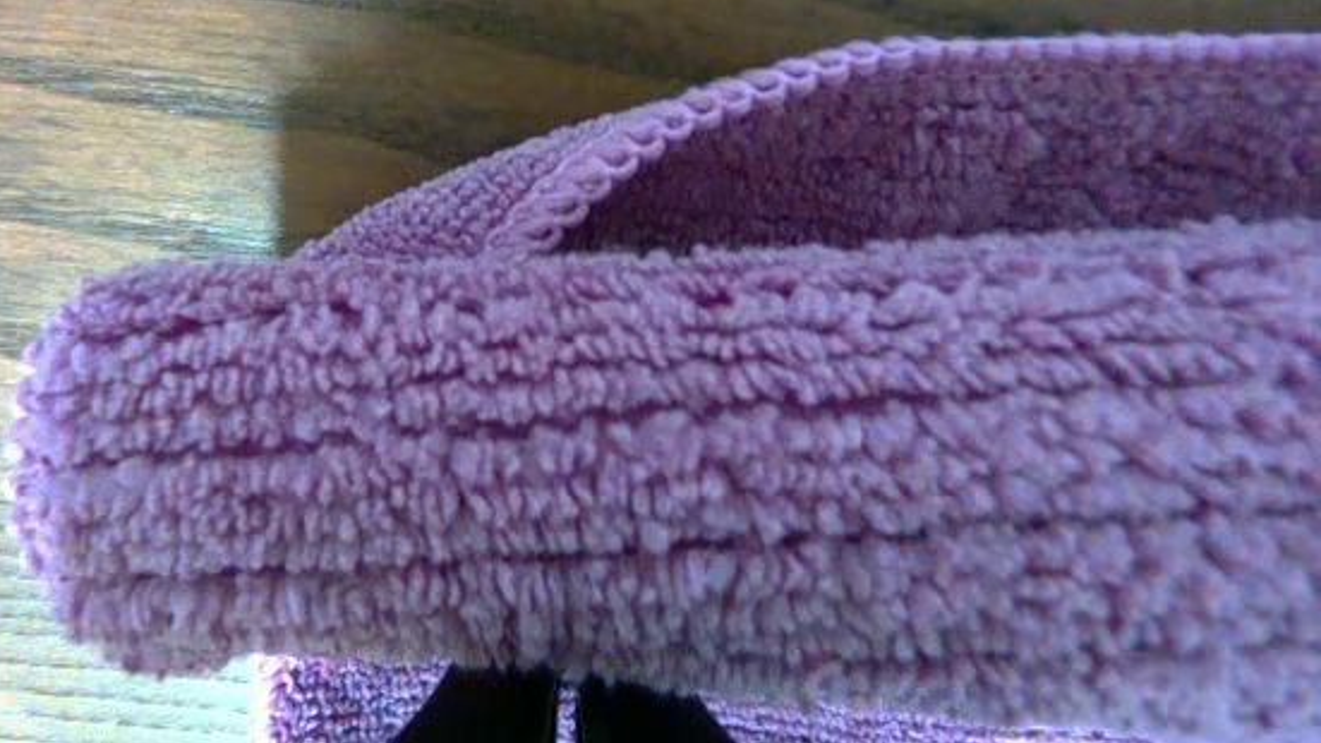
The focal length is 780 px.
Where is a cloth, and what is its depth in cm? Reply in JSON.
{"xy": [785, 401], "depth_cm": 4.8}
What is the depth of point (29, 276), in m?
0.084
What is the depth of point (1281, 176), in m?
0.070
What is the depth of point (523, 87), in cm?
7.7
